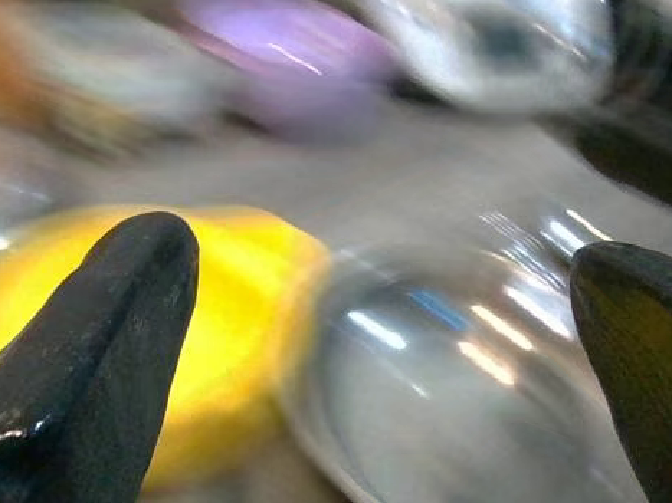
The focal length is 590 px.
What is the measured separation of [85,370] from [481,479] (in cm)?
19.5

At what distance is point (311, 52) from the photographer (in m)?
0.487

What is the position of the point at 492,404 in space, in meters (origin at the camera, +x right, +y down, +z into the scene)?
(0.068, 0.066, 0.253)

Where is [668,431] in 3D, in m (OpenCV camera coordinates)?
(0.043, 0.023, 0.075)

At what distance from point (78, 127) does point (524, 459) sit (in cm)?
31.2

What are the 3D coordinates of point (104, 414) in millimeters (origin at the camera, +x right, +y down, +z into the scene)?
(-26, 18, 66)

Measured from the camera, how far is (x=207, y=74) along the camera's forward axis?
39.0cm

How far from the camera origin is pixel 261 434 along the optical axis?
0.705ft

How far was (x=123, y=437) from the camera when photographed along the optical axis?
0.236ft

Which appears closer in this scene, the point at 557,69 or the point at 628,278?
the point at 628,278

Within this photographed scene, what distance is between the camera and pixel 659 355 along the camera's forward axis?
0.248 feet

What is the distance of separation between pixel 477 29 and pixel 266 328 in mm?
435

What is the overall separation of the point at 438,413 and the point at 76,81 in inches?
10.96

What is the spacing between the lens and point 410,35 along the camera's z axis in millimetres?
505

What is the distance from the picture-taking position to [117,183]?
1.207ft

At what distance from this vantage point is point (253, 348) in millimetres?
204

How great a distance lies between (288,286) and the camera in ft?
0.750

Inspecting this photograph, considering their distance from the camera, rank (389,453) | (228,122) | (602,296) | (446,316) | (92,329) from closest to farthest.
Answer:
1. (92,329)
2. (602,296)
3. (389,453)
4. (446,316)
5. (228,122)

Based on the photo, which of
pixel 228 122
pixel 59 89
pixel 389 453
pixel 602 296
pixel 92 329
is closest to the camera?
pixel 92 329

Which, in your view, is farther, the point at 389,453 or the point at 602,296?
the point at 389,453

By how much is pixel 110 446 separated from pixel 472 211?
358 millimetres
